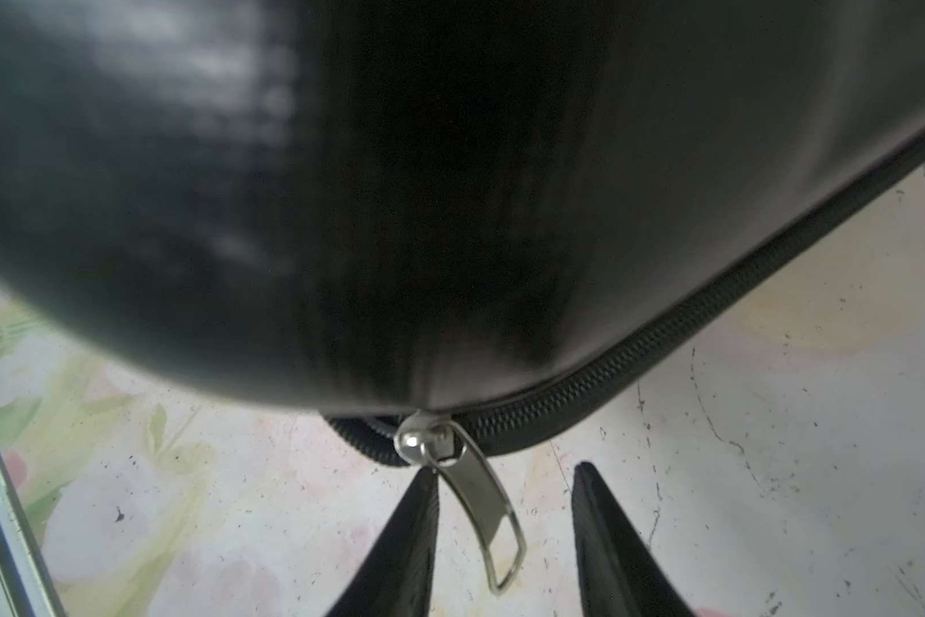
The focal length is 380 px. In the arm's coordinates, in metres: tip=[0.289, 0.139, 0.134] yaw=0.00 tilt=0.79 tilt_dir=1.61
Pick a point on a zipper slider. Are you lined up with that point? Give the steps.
Zipper slider: at (453, 457)
Going straight down, the gripper lands at: (502, 485)
Offset right in the image ≈ -0.012 m
Offset up in the image ≈ 0.007 m
Image right, in the arm's axes = (cos(yaw), sin(yaw)) = (cos(0.00), sin(0.00)) = (1.000, 0.000)
Image up, in the arm's axes = (-sin(yaw), cos(yaw)) = (0.000, 1.000)
Move = offset right × image right + offset up × image up = -0.012 × (1.000, 0.000) + 0.007 × (0.000, 1.000) = (-0.012, 0.007) m
Goal = tip + move = (0.289, 0.139) + (-0.012, 0.007) = (0.277, 0.146) m
Distance to move = √((-0.012)² + 0.007²) = 0.014 m
Lined up (within 0.02 m)? 0.014 < 0.02, so yes
